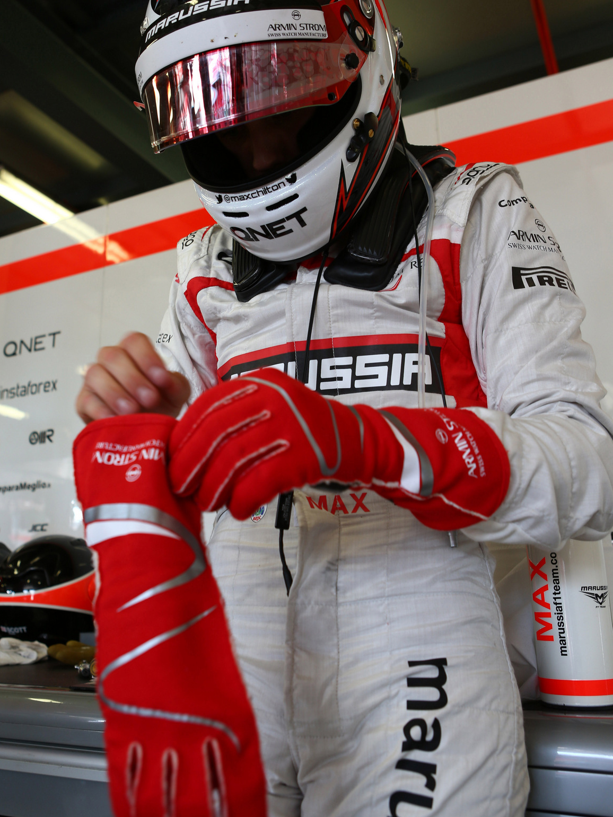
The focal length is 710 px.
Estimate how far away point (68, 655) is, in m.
1.524
